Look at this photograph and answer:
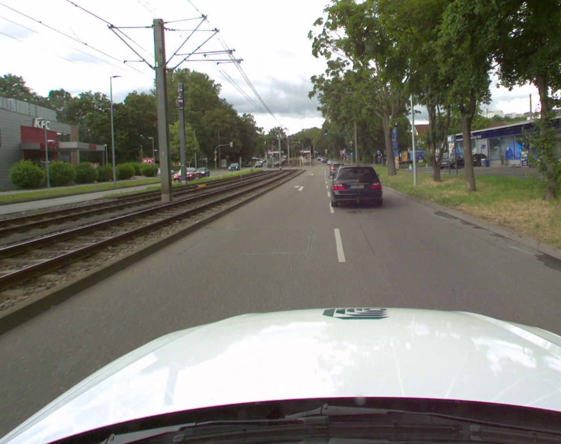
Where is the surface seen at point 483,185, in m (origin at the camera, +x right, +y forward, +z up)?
(7.48, 13.24, 1.25)

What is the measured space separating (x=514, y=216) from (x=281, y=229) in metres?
5.30

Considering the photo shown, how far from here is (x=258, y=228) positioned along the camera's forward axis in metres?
9.66

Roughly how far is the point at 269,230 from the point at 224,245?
6.43 feet

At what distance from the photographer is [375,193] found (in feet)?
40.0

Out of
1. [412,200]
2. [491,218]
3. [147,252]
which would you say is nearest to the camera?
[147,252]

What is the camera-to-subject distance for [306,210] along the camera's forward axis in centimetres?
1293

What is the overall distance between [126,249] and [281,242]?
2686 mm

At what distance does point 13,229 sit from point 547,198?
13233mm

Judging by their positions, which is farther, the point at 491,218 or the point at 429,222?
the point at 429,222

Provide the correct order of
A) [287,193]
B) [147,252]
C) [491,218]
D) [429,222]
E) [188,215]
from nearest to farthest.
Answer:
[147,252] → [491,218] → [429,222] → [188,215] → [287,193]

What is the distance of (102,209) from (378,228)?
39.4 feet

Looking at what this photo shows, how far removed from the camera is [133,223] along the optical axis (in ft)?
37.8

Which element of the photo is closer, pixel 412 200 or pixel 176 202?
pixel 412 200

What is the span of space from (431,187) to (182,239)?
11795 mm

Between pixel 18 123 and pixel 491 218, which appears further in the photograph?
pixel 18 123

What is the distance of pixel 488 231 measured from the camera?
25.3 feet

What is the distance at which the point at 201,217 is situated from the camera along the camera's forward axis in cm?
1116

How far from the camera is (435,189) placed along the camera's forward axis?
15332 mm

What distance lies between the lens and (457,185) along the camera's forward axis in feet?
47.6

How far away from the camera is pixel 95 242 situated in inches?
350

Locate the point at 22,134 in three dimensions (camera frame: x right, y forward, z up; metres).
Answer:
(-26.59, 45.91, 9.49)

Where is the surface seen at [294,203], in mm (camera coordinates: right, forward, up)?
(654, 15260, 727)
